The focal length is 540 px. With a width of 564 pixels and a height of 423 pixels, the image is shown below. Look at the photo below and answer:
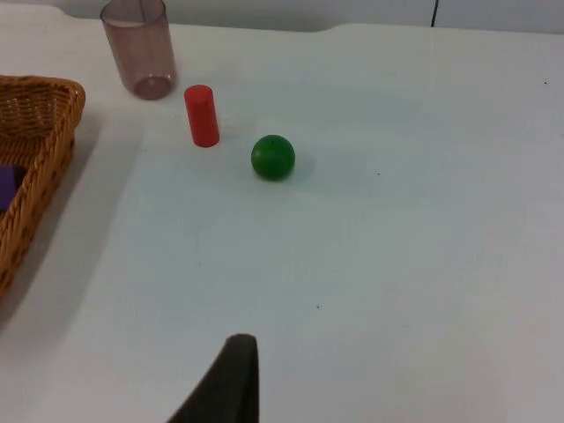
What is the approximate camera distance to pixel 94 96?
63.7 cm

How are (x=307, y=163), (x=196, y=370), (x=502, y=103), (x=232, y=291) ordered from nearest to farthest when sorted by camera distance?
(x=196, y=370)
(x=232, y=291)
(x=307, y=163)
(x=502, y=103)

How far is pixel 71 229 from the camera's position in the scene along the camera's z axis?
1.656 feet

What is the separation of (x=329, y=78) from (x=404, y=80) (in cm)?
9.0

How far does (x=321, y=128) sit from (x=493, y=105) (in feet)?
0.648

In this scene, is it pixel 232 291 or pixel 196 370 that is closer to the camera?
pixel 196 370

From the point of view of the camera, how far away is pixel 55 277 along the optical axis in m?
0.470

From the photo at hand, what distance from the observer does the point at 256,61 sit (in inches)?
26.68

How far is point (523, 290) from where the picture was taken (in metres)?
0.449

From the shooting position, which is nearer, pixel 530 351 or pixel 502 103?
pixel 530 351

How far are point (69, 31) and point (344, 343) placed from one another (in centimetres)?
58.0

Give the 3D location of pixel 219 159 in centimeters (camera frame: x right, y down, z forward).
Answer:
(-6.4, -7.0, 56.2)

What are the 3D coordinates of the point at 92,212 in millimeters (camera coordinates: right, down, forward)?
(-180, -13, 518)

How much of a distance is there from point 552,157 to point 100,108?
494 millimetres

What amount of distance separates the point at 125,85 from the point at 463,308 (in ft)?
1.446

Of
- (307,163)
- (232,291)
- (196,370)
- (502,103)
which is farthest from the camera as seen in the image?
(502,103)

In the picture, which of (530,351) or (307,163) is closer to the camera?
(530,351)

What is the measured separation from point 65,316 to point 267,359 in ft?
0.562

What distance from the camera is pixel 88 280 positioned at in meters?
0.467

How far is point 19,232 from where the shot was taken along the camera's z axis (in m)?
0.447

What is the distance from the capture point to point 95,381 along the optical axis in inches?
16.03

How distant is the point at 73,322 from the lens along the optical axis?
1.446 ft

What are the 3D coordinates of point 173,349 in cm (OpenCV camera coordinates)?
(-8.4, 9.6, 42.2)
